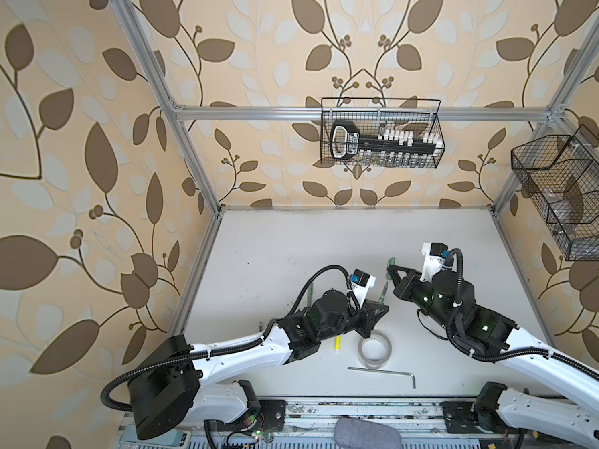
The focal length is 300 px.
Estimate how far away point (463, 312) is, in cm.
52.5
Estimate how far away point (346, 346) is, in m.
0.86
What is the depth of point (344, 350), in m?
0.86
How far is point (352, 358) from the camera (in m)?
0.85
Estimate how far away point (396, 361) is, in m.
0.85
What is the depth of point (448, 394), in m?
0.79
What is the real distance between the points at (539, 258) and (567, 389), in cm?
66.6
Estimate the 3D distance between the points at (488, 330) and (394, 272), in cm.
24.8
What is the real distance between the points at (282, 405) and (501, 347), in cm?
56.0
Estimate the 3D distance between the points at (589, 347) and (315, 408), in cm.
77.3
